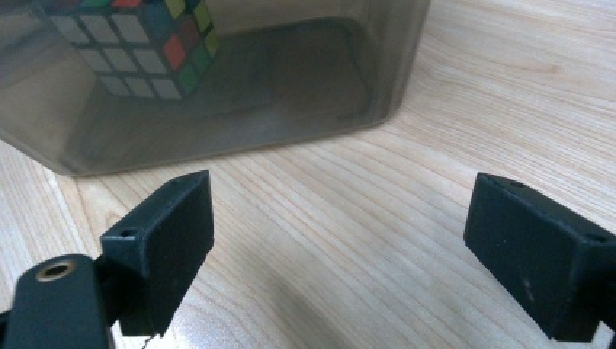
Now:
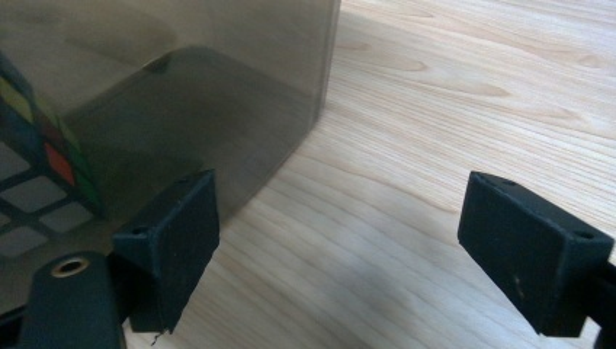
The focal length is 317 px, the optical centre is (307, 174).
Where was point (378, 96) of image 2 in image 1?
[584, 133]
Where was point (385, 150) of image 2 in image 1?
[611, 207]
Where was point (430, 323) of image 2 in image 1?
out of view
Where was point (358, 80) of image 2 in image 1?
[552, 111]
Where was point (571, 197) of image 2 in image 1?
out of view
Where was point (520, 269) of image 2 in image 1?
on the gripper
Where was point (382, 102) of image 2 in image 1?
[593, 142]
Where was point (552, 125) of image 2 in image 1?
out of view
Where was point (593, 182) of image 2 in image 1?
out of view
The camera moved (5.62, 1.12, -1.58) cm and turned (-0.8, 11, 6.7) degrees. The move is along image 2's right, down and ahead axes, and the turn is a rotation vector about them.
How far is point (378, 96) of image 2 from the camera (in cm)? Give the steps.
In image 1: (584, 133)
Lens distortion: small
Without the rotation = (584, 133) rotated by (0.8, -11, -6.7) degrees = (486, 109)
Disparity in x = 486 - 378 = 108 px
Pixels from centre = 486 - 307 = 179 px
Depth = (focal length * move right - pixels from centre * move ahead) / disparity = (317 * 5.62 - 179 * (-1.58)) / 108 = (1781.54 - (-282.82)) / 108 = 2064.36 / 108 = 19.1 cm
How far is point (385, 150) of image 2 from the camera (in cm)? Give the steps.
In image 1: (611, 207)
Lens distortion: small
Without the rotation = (611, 207) rotated by (0.8, -11, -6.7) degrees = (512, 171)
Disparity in x = 512 - 385 = 127 px
Pixels from centre = 512 - 307 = 205 px
Depth = (focal length * move right - pixels from centre * move ahead) / disparity = (317 * 5.62 - 205 * (-1.58)) / 127 = (1781.54 - (-323.9)) / 127 = 2105.44 / 127 = 16.6 cm
